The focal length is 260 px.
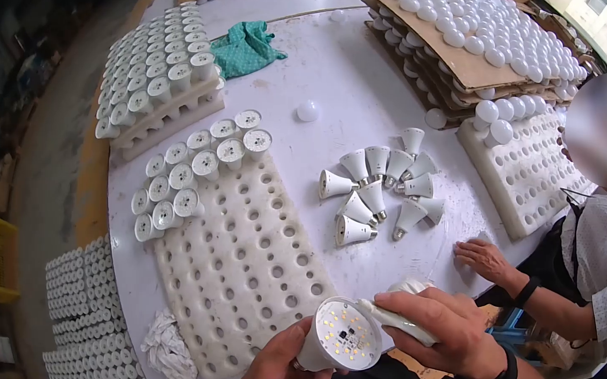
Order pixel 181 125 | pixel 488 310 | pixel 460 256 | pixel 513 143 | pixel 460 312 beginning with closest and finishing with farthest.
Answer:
pixel 460 312 → pixel 460 256 → pixel 513 143 → pixel 181 125 → pixel 488 310

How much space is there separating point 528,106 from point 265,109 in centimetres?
80.5

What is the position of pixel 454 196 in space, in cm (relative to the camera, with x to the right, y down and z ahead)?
(39.7, 1.3, 60.3)

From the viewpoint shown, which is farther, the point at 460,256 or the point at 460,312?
the point at 460,256

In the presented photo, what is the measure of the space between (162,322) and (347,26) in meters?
1.160

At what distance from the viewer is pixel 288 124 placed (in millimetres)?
713

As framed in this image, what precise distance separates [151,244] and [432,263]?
28.11 inches

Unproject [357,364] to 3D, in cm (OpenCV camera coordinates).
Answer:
(3.8, 13.3, 16.1)

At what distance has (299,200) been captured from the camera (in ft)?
2.036

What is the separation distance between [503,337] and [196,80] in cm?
178.1

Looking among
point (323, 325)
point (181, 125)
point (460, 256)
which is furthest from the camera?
point (181, 125)

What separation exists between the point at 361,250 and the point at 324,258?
86 millimetres

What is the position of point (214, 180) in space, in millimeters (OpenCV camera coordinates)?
(-220, -24, 609)

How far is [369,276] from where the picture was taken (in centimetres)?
53.9

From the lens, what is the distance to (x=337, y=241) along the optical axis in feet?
1.844

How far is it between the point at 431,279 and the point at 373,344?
42.0 cm

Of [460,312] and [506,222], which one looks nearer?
[460,312]

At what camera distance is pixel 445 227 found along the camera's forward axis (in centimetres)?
57.1

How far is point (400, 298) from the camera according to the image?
16.4 centimetres

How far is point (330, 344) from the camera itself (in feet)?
0.551

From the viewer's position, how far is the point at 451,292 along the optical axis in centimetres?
51.0

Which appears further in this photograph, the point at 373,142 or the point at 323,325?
the point at 373,142

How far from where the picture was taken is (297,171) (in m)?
0.646
